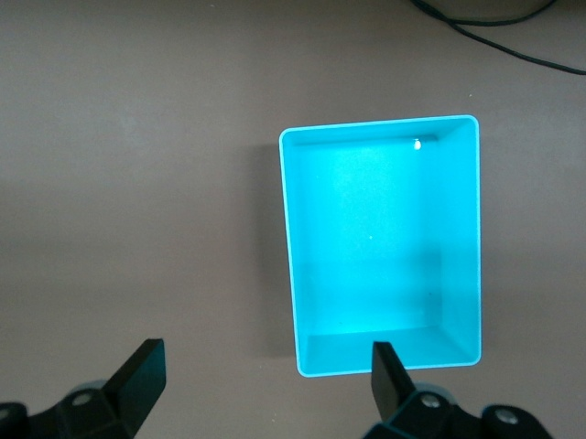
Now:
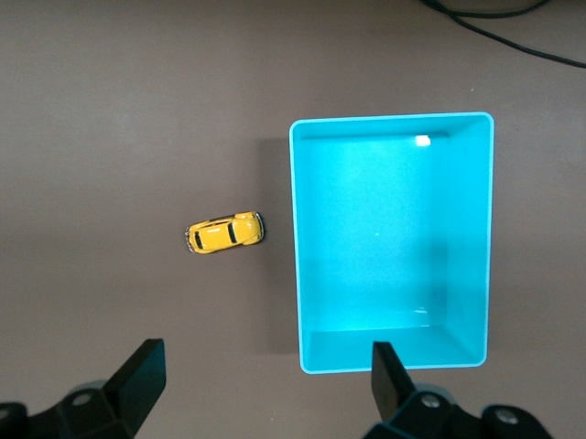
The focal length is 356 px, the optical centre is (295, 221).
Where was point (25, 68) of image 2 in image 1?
[31, 73]
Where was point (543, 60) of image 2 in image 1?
[539, 67]
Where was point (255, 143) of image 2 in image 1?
[256, 147]
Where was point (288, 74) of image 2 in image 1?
[289, 80]
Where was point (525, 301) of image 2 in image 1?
[522, 304]
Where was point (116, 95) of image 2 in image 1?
[120, 100]
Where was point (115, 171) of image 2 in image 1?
[118, 174]
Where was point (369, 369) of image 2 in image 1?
[368, 370]
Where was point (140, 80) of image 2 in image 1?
[144, 85]
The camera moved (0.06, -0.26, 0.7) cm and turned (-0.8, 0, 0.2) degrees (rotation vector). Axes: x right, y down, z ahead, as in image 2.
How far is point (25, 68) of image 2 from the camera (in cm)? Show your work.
Match in image 1: (31, 73)
Lens distortion: small
Corrected for the turn = (31, 73) rotated by (0.8, 0, -0.2) degrees = (29, 68)
Parallax in x = 29 − 25 = 4 px, too small to triangulate
Depth ≈ 50.1 cm
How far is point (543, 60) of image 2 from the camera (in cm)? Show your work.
Match in image 1: (539, 67)
Lens distortion: small
Corrected for the turn = (539, 67) rotated by (0.8, 0, -0.2) degrees = (540, 60)
Parallax in x = 540 − 543 = -3 px, too small to triangulate
Depth ≈ 49.3 cm
